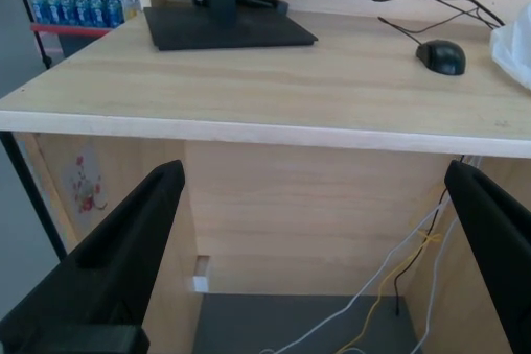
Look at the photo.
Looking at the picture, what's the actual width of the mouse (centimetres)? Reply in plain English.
I'd say 5.7cm.
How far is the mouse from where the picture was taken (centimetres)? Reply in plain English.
Estimated at 42.8cm.
